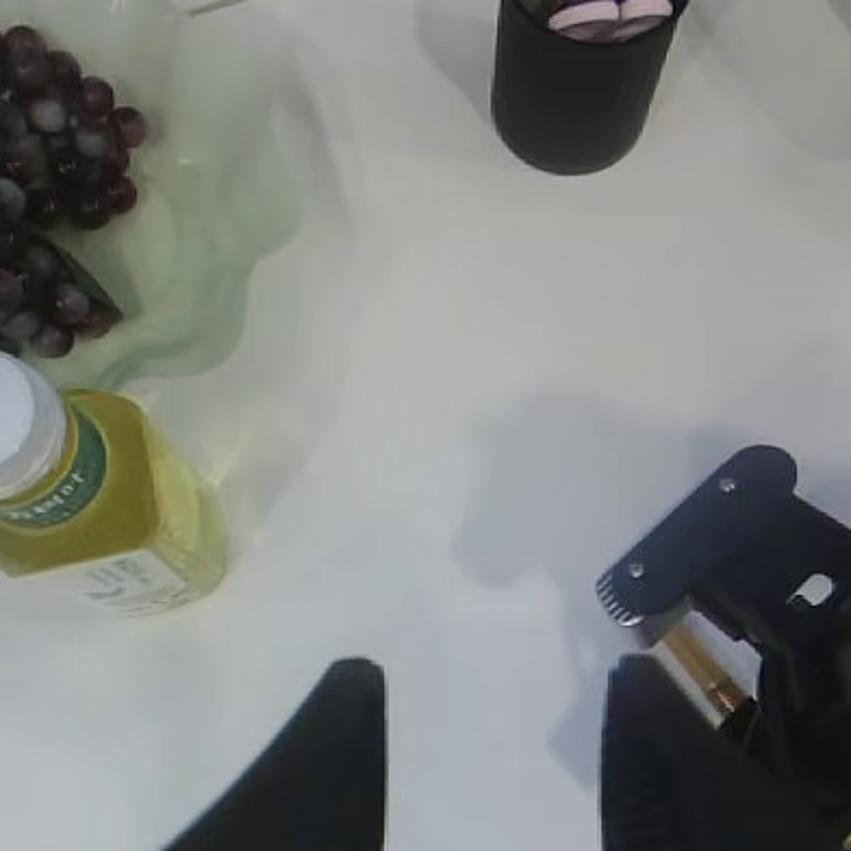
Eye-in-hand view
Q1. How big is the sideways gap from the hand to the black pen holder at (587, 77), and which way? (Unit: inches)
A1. Roughly 1.7 in right for the black pen holder at (587, 77).

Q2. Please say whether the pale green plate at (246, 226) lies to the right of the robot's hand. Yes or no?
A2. no

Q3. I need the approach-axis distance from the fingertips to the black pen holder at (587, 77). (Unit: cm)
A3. 38.1 cm in the pointing direction.

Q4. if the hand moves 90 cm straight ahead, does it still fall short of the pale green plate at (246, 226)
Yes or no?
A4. no

